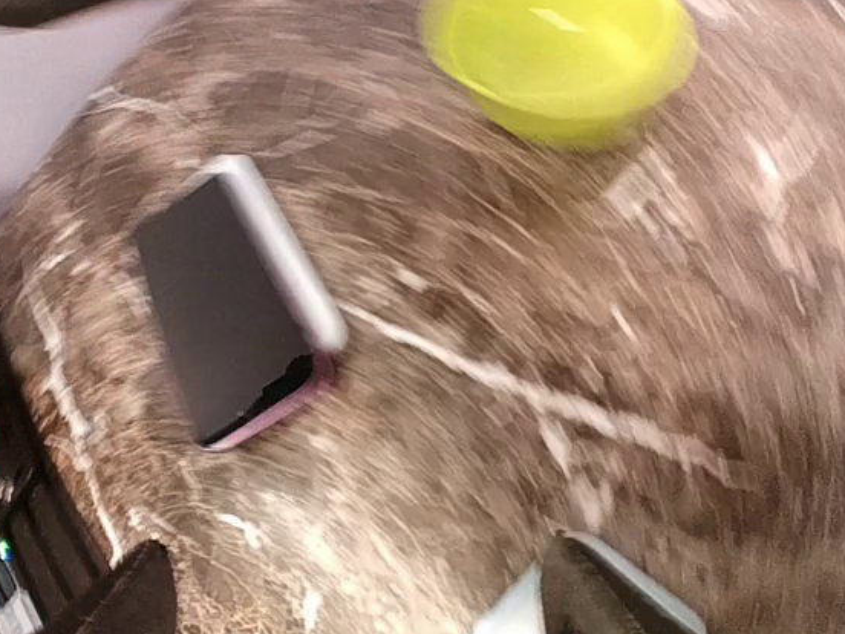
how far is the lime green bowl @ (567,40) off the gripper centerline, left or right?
Something like 10.6 cm to the right.

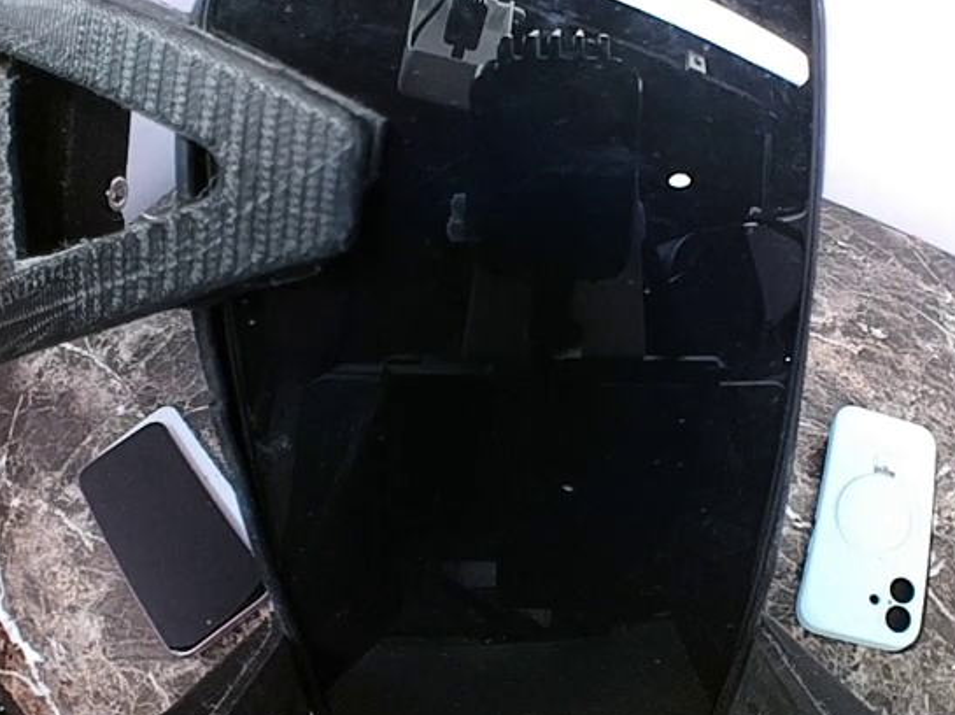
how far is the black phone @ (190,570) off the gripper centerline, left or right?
Something like 17.5 cm to the left.

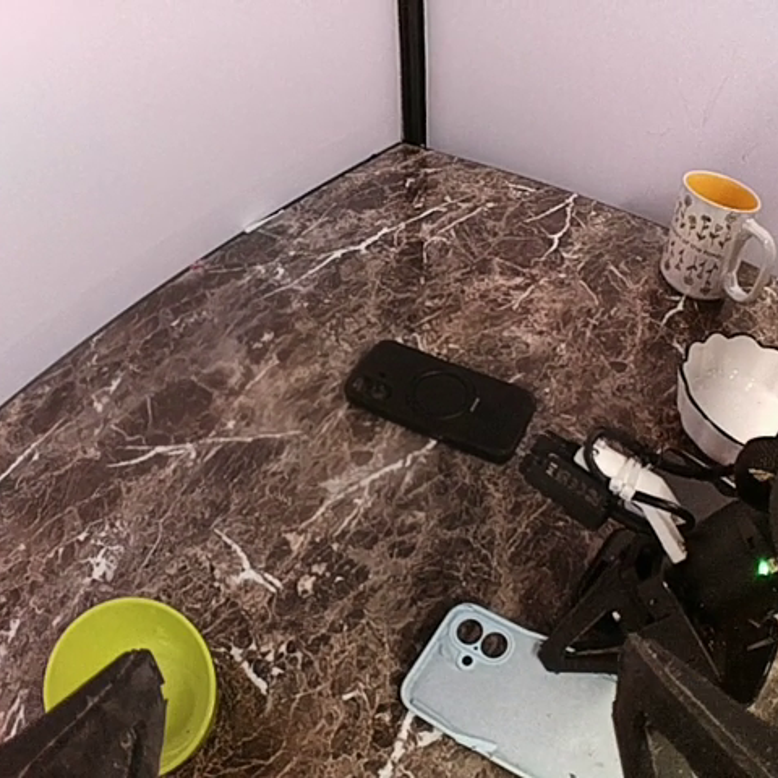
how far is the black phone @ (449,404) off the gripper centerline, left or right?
Something like 5.3 cm to the right.

